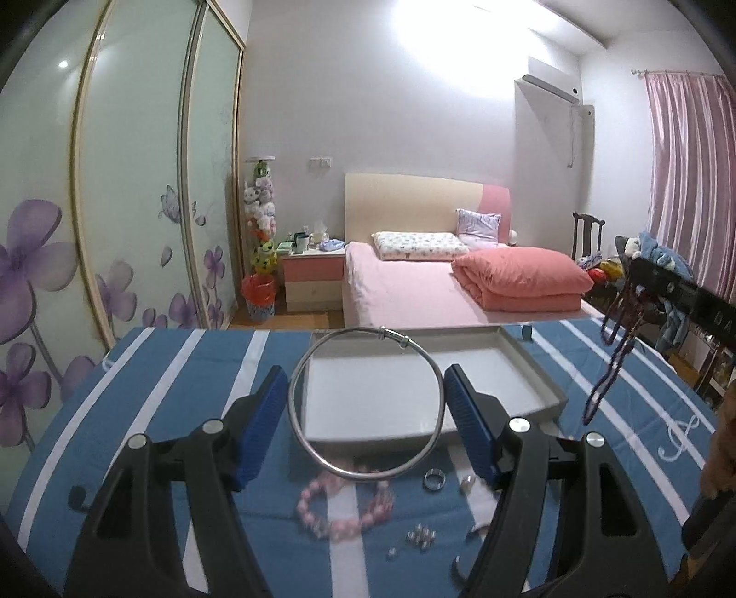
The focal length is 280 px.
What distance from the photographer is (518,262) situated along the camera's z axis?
1.27 meters

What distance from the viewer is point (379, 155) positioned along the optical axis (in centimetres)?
206.6

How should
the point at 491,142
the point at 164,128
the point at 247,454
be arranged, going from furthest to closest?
the point at 491,142 > the point at 164,128 > the point at 247,454

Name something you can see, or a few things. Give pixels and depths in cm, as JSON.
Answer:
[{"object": "striped blue cloth", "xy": [184, 368], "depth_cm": 37.0}]

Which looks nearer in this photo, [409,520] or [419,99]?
[409,520]

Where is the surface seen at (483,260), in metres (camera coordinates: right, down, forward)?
(0.592, -0.203, 1.347)

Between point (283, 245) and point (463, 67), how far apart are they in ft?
7.40

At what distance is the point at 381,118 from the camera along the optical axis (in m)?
1.94

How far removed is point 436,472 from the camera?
9.64 inches

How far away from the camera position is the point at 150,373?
1.129 ft

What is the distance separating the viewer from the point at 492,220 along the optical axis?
220.6 centimetres

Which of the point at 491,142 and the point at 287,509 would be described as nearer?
the point at 287,509

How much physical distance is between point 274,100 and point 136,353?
87.24 inches

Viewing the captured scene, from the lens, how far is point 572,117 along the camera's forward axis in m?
1.99

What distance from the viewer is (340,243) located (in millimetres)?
2139

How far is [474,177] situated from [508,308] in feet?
4.88

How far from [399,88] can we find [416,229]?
124.8 centimetres

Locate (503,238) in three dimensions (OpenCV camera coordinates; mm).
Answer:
(1238, -568, 2323)
